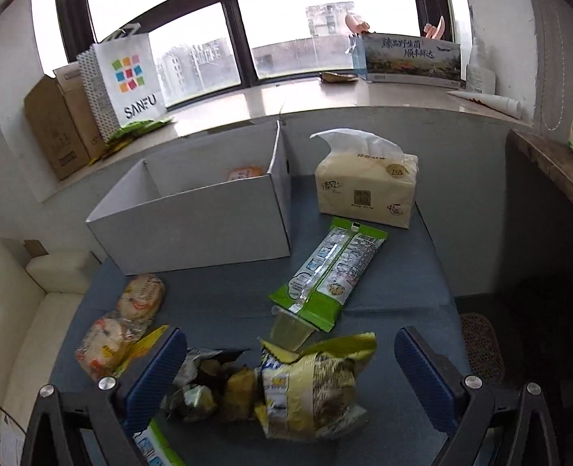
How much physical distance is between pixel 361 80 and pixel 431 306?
66.5cm

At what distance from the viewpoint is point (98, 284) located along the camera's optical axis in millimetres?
359

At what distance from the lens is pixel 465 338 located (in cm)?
65.3

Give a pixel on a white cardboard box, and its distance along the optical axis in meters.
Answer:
(194,228), 0.290 meters

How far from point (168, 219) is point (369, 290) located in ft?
0.813

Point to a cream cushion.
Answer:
[23, 314]

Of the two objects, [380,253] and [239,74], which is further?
[239,74]

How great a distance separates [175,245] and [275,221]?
139mm

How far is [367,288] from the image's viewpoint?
262 mm

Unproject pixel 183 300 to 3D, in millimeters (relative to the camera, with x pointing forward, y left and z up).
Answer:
(298, 134, -86)

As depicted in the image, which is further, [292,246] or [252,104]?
[252,104]

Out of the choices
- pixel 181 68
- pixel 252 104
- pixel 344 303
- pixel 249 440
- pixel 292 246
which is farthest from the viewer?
pixel 181 68

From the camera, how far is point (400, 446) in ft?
0.436

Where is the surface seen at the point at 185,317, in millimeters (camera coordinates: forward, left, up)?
(277, 125, -101)

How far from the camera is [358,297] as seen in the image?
257 mm

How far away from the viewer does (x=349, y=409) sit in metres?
0.150

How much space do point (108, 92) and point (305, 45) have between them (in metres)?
0.709

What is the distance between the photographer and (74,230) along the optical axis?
644 mm

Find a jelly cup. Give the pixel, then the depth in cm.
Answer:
[290,332], 22.3 cm

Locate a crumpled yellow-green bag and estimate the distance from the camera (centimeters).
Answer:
[313, 387], 14.4 centimeters

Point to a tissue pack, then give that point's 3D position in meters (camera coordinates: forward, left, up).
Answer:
(368, 187), at (0.305, -0.104, 0.059)

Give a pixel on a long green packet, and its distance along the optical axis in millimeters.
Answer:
[333, 269], 271 millimeters

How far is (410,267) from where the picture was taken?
271mm
